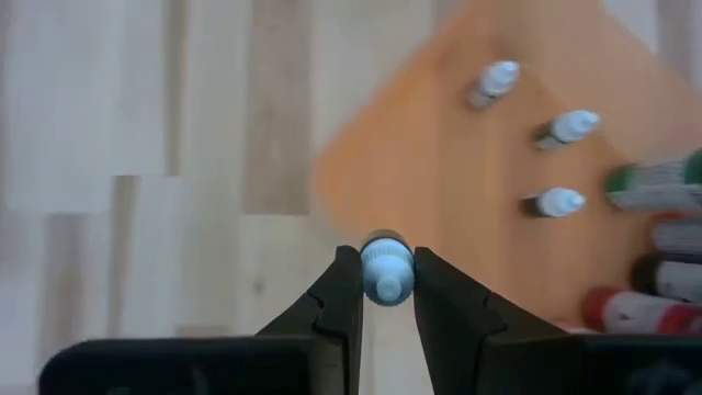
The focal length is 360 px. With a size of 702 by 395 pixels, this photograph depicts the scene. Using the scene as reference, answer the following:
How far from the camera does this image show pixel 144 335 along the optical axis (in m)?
0.229

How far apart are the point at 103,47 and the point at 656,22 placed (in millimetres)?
404

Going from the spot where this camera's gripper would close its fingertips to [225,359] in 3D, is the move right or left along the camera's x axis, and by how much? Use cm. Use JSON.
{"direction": "left", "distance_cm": 2.3}

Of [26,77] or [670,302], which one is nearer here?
[670,302]

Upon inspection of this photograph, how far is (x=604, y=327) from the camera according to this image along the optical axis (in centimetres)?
23.5

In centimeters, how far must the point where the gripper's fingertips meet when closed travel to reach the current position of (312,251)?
13.7

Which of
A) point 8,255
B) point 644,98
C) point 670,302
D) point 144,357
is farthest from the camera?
point 644,98

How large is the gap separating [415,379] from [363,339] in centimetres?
4.4

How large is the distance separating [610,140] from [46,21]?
40.7 cm

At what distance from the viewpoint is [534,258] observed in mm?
248

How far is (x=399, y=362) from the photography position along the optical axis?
238 mm

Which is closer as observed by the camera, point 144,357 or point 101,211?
point 144,357

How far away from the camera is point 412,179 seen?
24.8cm

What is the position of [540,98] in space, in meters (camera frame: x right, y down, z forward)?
(0.137, -0.074, 0.258)

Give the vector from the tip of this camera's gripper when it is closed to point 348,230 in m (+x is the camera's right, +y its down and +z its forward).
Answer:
(-0.013, 0.003, 0.133)

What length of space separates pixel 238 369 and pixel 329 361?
0.049 feet

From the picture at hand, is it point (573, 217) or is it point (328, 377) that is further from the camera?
point (573, 217)

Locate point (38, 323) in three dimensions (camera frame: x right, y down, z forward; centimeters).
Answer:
(-20.1, 7.9, 22.6)

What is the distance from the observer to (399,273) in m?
0.093

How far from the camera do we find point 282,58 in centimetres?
24.9

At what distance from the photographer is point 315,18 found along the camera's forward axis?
0.829 feet

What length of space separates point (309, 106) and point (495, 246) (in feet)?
0.530

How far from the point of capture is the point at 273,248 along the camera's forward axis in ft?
0.783

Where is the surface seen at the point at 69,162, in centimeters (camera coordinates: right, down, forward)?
(-18.8, -2.4, 23.5)

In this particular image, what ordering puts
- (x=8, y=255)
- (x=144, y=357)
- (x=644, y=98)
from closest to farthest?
(x=144, y=357) < (x=8, y=255) < (x=644, y=98)

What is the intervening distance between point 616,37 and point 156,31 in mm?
337

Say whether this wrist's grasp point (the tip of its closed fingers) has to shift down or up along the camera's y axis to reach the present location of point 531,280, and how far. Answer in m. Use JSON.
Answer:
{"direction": "down", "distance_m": 0.038}
